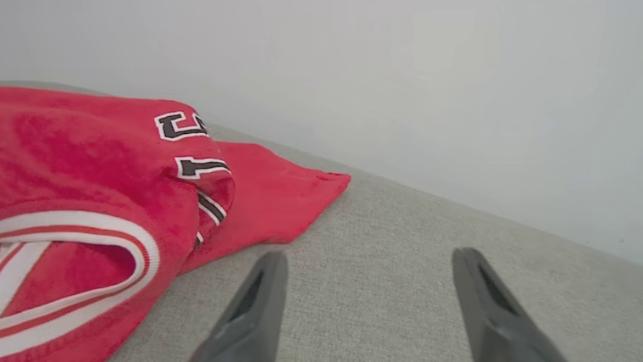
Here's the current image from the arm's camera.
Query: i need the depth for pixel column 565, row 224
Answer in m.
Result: ~0.675 m
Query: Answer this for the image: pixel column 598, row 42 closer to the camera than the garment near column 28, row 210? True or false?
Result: false
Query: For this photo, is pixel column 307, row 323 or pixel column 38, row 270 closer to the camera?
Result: pixel column 38, row 270
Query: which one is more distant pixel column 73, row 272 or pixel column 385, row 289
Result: pixel column 385, row 289
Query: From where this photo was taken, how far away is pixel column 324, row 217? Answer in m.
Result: ~0.360 m
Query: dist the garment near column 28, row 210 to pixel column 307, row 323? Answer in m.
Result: ~0.161 m
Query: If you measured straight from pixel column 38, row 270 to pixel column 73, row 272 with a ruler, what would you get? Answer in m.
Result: ~0.016 m
